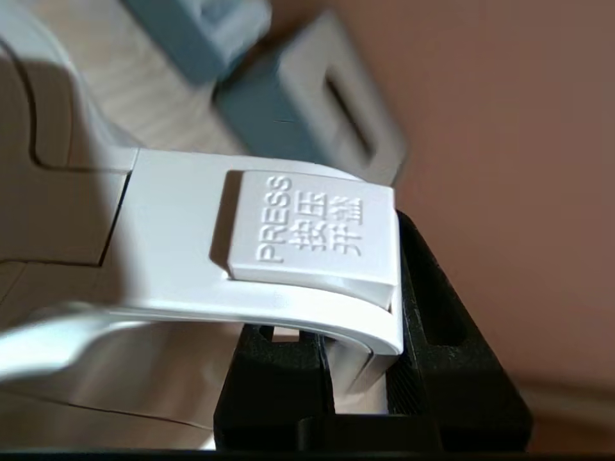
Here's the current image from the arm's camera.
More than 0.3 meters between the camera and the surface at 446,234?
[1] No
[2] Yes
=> 2
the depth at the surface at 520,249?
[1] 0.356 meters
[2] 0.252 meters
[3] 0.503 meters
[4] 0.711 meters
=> 3
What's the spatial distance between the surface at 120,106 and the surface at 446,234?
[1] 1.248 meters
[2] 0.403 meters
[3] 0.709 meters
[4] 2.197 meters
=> 2
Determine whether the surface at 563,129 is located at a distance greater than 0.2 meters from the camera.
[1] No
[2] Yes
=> 2
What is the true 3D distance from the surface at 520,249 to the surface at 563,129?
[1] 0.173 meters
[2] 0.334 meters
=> 1
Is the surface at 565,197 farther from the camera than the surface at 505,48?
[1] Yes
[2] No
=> 1
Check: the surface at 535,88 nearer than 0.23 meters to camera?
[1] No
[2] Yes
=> 1
